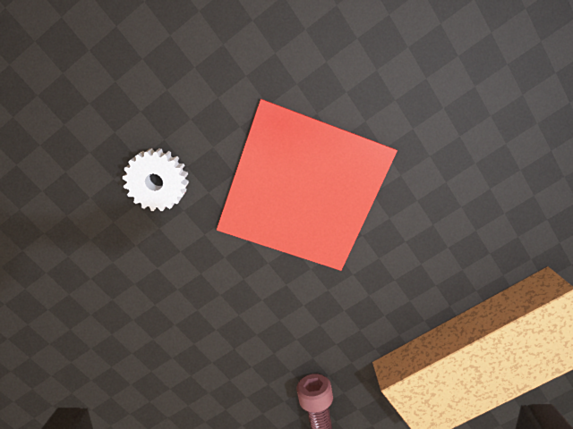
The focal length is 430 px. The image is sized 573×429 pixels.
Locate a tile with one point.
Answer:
(303, 186)

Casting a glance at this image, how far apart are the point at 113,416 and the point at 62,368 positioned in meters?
0.070

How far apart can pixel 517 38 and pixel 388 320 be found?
241mm

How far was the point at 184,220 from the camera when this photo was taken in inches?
13.43

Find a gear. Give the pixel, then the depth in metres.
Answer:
(144,184), 0.317 metres

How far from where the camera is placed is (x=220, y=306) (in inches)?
14.59

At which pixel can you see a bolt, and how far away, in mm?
[316, 399], 370 mm

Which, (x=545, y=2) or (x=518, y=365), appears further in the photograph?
(x=518, y=365)

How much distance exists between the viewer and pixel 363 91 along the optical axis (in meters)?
0.308

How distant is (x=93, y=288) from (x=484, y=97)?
34.4 cm

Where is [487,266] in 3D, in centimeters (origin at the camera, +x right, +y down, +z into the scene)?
(16.9, 4.4, 36.1)

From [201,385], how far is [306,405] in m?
0.101

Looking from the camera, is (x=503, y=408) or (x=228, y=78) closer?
(x=228, y=78)

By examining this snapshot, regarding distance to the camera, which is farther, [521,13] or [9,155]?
[9,155]

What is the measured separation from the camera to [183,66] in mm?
299

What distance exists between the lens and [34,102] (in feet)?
1.006

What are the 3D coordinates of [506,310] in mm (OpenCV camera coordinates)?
(179, 79, 350)

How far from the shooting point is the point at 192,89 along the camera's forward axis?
0.305m

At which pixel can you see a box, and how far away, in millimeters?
(483, 355), 348 millimeters

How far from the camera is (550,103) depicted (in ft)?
1.026

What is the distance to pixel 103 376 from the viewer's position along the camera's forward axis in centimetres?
39.6
